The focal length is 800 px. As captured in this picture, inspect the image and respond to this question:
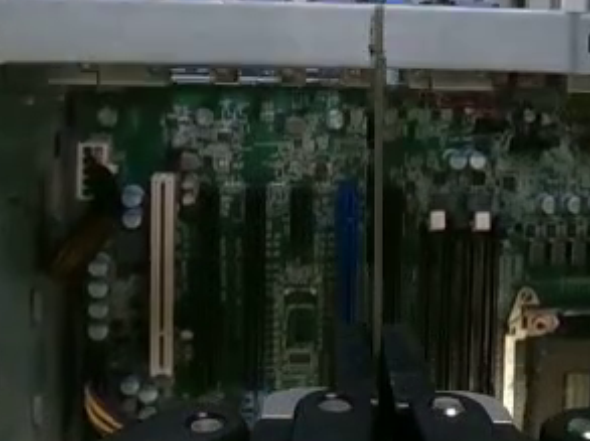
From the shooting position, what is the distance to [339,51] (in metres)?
0.201

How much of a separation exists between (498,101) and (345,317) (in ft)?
0.399

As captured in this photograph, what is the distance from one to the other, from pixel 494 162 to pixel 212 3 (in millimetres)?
210

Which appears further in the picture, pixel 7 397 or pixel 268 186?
pixel 268 186

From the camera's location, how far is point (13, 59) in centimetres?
19.1

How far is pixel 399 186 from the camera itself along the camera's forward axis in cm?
36.5

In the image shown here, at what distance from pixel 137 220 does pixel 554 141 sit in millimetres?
195

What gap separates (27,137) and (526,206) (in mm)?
227

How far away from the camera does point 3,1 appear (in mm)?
189

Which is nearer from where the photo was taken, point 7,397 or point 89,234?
point 7,397

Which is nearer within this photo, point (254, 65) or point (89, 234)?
point (254, 65)

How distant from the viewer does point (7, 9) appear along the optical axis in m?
0.189

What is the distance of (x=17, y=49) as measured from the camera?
0.626 ft

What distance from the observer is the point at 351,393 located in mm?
121

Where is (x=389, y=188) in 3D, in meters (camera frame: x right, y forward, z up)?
(0.043, 0.365, 0.015)

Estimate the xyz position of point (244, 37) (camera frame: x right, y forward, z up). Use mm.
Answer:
(-13, 197, 46)

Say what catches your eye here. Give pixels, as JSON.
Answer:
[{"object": "ram", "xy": [377, 156]}]

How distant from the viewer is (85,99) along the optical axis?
0.343 metres
